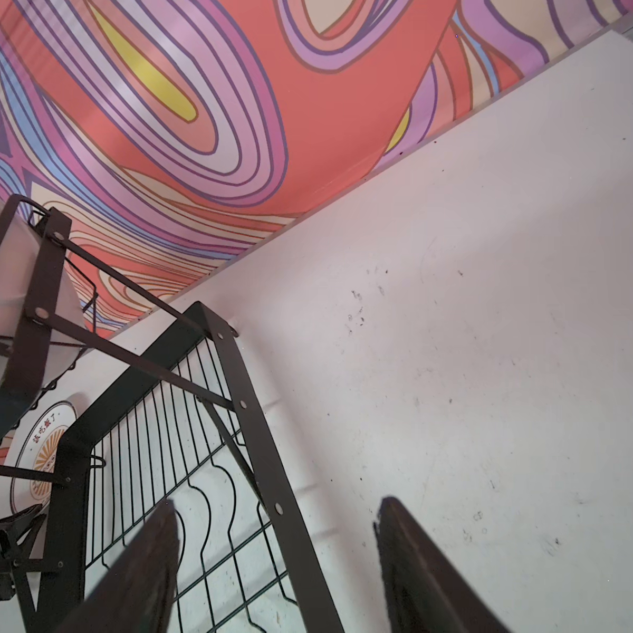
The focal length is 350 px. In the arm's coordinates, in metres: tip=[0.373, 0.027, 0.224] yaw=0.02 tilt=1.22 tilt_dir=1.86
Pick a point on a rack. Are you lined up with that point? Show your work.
Rack: pixel (171, 436)
Where the gripper would land, going straight down: (455, 570)
Offset right in the picture ≈ -0.276 m
Offset up in the picture ≈ 0.138 m
Picture right, in the arm's axes = (cos(yaw), sin(yaw)) = (cos(0.02), sin(0.02)) = (1.000, 0.020)
Picture up, in the arm's axes = (-sin(yaw), cos(yaw)) = (-0.020, 1.000)
Move = offset right * picture right + offset up * picture up = -0.276 * (1.000, 0.020) + 0.138 * (-0.020, 1.000) = (-0.279, 0.132) m
New position = tip + move = (0.373, 0.027) + (-0.279, 0.132) = (0.094, 0.159) m
Length of the move = sqrt((-0.279)^2 + 0.132^2) = 0.309 m
Lined up (within 0.02 m)? 0.309 >= 0.02, so no
